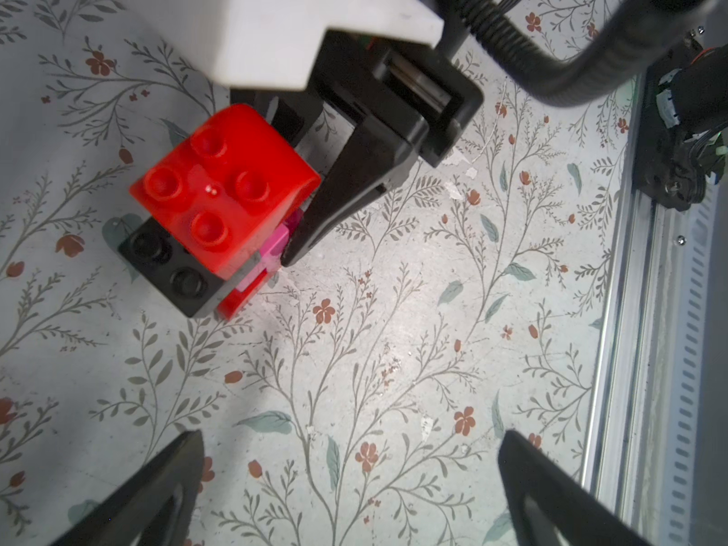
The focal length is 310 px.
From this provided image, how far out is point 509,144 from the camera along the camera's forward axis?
0.263m

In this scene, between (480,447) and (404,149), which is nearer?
(404,149)

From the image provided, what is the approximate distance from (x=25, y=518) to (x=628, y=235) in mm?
460

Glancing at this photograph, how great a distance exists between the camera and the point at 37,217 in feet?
0.475

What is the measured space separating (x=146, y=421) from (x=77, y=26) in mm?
205

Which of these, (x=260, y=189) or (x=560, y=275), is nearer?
(x=260, y=189)

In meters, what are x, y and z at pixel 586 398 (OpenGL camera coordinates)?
(0.180, -0.096, -0.261)

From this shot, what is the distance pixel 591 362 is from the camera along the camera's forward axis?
26.8 centimetres

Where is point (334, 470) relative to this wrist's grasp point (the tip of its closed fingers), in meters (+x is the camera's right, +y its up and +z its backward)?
(-0.013, -0.061, -0.088)

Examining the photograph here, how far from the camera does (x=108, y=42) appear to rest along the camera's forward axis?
0.164 meters

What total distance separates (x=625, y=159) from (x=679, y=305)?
14.3cm

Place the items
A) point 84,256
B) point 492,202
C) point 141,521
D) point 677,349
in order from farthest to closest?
point 677,349 → point 492,202 → point 84,256 → point 141,521

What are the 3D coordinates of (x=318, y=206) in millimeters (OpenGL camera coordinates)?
(-19, 25, -124)

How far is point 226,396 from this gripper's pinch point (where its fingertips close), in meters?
0.102

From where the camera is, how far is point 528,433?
0.237 meters

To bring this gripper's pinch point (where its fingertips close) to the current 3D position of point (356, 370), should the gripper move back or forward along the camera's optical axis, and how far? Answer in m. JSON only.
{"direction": "forward", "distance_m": 0.100}

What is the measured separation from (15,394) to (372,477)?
7.48 inches

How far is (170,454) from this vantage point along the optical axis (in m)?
0.079

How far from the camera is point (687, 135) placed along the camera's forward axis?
1.082ft

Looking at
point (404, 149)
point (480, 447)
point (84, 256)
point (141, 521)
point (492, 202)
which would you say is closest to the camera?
point (141, 521)

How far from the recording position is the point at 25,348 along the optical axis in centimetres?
13.8

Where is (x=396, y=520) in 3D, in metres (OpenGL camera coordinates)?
(0.020, -0.145, -0.194)

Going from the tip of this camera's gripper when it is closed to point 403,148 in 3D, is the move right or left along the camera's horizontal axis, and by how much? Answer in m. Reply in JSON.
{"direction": "right", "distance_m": 0.020}

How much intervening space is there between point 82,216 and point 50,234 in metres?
0.016

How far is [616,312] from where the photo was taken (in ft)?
0.936
